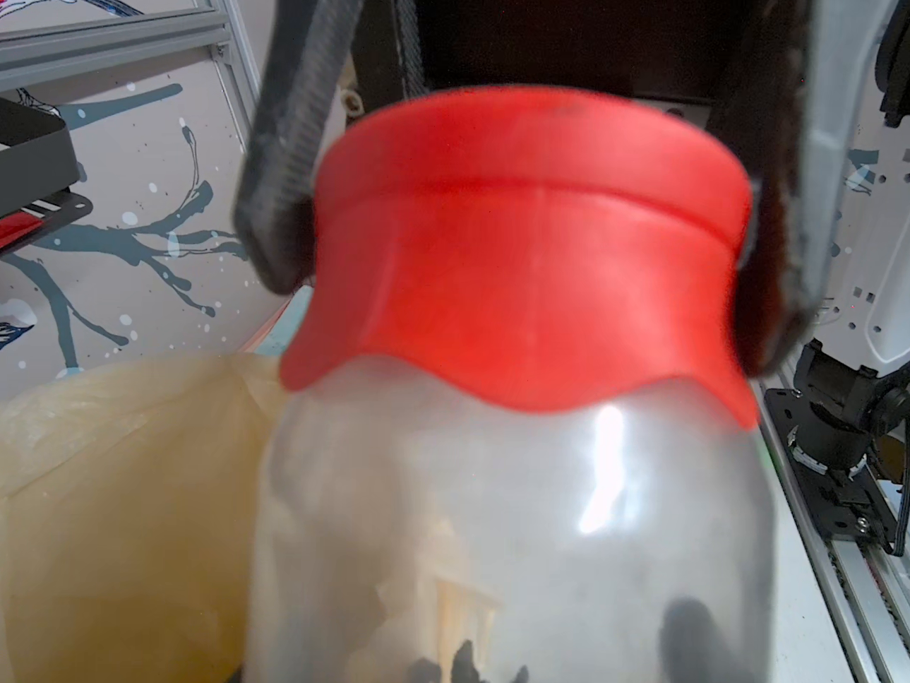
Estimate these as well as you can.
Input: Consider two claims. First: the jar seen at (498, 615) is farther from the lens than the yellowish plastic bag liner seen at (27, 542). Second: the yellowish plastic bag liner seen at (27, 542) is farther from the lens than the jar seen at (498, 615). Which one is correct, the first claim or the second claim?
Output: The second claim
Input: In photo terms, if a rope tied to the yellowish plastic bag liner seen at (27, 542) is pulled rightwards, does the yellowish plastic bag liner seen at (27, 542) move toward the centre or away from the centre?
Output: Toward the centre
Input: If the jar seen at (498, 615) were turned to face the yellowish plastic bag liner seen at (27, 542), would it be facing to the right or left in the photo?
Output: Left
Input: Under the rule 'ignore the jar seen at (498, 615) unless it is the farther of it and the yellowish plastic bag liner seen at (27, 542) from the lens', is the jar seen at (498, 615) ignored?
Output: Yes
